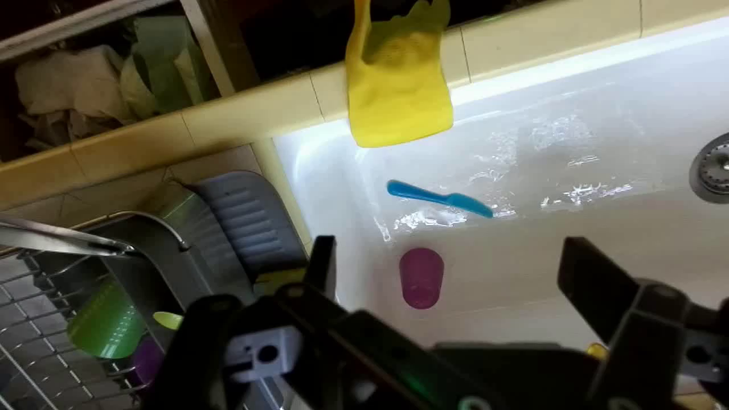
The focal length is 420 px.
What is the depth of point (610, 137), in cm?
59.9
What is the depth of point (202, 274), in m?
0.410
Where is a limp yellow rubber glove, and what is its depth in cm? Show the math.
Position in the image: (401, 109)
Opposite edges: (346, 74), (441, 71)
Size in the image = sqrt((441 - 346)**2 + (74 - 71)**2) = 95 px
Actual size ~ 9.3 cm
Depth = focal length * actual size / size in the image = 420 * 9.3 / 95 = 41.1 cm
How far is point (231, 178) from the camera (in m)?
0.447
